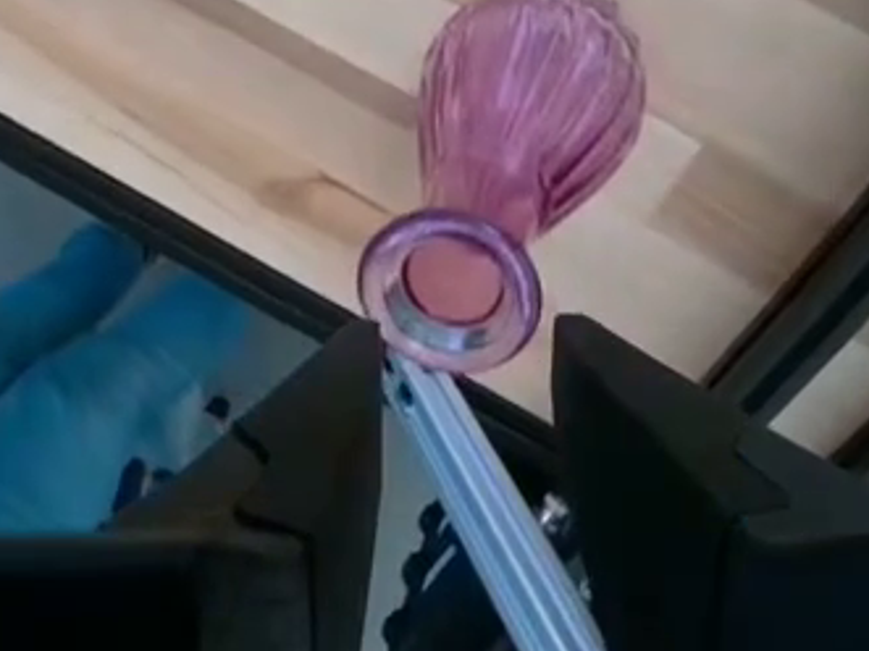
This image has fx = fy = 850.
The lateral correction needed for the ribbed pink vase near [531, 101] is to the right.
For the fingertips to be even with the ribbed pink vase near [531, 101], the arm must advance 12.5 centimetres.
